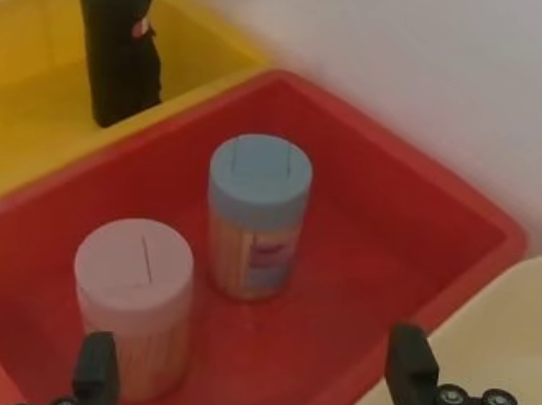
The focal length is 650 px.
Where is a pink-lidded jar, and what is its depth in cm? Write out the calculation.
Position in the image: (132, 263)
Edges: (81, 309), (191, 309)
Apparent size = 191 - 81 = 110 px
Real size: about 4.5 cm
Distance from the camera = focal length * real size / apparent size = 650 * 4.5 / 110 = 26.6 cm
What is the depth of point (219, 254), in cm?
34.0
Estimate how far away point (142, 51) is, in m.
0.415
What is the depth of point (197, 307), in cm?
35.5
